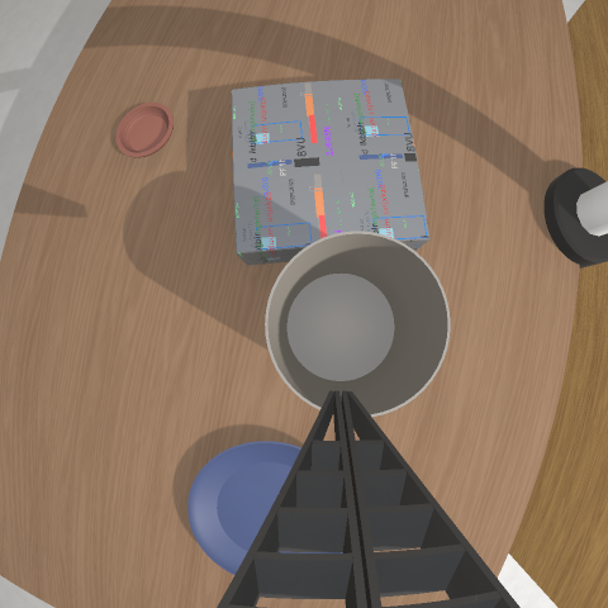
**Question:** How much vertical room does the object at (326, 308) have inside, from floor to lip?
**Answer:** About 0.12 m.

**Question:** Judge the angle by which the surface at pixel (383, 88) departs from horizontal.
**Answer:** About 0°.

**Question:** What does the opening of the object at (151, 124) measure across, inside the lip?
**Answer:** About 0.05 m.

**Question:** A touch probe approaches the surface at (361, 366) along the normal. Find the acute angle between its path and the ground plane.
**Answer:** About 89°.

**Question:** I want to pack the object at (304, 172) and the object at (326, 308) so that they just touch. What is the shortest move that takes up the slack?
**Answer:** About 0.01 m.

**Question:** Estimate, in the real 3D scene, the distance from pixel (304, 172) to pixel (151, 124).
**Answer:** About 0.16 m.

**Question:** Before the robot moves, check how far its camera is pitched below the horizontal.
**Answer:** About 86°.

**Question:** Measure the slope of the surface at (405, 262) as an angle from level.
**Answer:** About 90°.

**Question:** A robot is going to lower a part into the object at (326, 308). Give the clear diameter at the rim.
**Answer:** About 0.08 m.

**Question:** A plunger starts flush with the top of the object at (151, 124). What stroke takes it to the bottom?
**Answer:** About 0.01 m.

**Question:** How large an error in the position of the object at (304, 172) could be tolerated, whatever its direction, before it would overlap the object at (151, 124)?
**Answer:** About 0.06 m.

